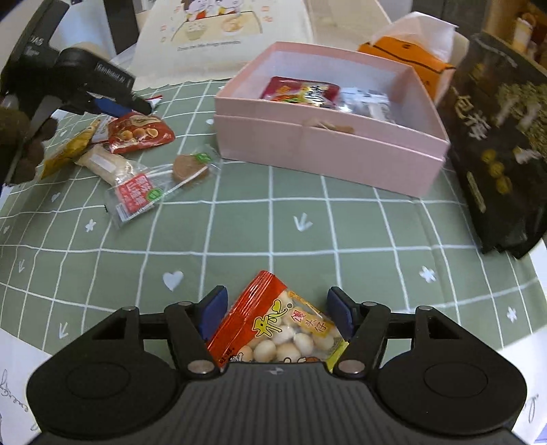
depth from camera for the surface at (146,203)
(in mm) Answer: 203 millimeters
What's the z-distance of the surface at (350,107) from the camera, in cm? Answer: 26.9 centimeters
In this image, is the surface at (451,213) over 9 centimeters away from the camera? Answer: Yes
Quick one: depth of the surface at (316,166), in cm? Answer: 21.7 centimeters
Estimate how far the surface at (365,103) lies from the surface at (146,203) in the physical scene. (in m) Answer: 0.264 meters
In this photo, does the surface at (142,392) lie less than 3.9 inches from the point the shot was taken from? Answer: Yes
